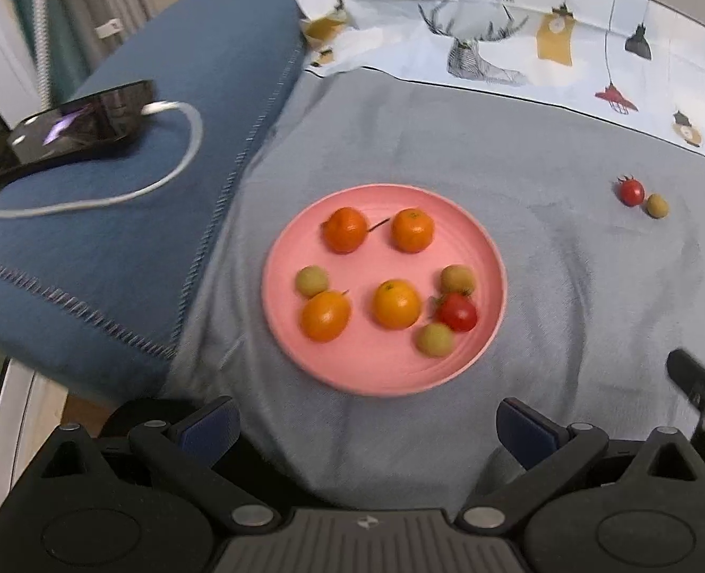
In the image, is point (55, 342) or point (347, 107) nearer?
point (55, 342)

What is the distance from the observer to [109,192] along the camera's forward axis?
233 mm

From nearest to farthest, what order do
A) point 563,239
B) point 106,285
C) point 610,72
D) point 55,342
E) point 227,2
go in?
point 55,342, point 106,285, point 563,239, point 227,2, point 610,72

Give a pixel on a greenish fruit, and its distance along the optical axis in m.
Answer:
(657,205), 0.354 m

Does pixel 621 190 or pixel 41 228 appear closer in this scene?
pixel 41 228

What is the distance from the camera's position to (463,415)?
0.930 ft

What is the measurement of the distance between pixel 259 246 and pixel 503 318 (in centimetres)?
22.4

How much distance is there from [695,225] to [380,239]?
1.336ft

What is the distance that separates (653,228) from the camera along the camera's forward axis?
35.7 centimetres

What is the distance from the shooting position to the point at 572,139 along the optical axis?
1.414ft

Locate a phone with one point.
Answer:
(77, 120)

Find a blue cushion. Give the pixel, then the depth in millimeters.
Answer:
[132, 205], 243 millimeters

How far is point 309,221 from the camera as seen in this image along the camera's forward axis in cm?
35.9

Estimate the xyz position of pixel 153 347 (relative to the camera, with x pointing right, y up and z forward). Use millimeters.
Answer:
(-144, -42, 257)

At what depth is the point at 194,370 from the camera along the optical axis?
29.3 cm

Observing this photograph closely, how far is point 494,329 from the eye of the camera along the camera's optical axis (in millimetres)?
290

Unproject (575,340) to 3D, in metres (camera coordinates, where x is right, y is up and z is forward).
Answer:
(0.193, -0.045, 0.301)

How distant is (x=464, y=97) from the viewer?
1.561 feet

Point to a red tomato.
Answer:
[458,312]

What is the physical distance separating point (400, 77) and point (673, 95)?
1.633 ft

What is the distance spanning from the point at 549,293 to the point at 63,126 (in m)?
0.445

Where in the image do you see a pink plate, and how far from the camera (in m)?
(381,369), 0.302 m
